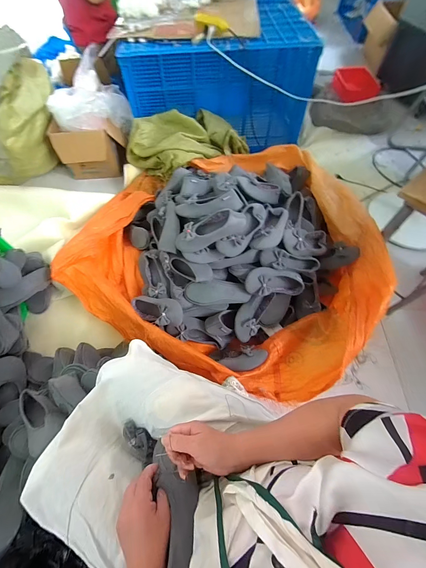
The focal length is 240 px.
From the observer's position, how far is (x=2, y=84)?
110.6 cm

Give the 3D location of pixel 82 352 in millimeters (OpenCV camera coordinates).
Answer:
(-451, 234, 837)

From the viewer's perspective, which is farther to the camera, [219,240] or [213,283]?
[213,283]

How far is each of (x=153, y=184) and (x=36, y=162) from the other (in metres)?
0.71

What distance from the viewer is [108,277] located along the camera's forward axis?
1.06 meters

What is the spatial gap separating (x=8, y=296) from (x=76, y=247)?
297mm

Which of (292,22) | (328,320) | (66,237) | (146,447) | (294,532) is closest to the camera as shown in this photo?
(294,532)

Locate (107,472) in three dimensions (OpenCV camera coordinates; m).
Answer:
(-0.193, 0.345, 0.447)

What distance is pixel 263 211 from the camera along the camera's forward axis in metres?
0.87

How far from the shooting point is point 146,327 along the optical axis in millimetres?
828

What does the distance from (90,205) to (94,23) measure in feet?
3.66

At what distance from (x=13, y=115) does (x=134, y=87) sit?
613 millimetres

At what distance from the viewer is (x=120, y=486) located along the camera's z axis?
440mm

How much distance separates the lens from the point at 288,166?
1.25 m

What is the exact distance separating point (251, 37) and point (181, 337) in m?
1.50

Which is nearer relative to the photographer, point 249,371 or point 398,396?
point 249,371

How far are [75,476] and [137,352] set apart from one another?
237mm

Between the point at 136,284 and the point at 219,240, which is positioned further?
the point at 136,284

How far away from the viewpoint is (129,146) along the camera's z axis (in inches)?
52.45

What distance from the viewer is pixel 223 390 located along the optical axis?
534 millimetres

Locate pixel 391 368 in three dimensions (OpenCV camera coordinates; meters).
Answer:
(0.680, 0.324, 0.948)

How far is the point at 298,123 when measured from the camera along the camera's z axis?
154.3 cm

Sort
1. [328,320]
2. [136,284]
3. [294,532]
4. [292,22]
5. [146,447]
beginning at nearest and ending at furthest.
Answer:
[294,532]
[146,447]
[328,320]
[136,284]
[292,22]
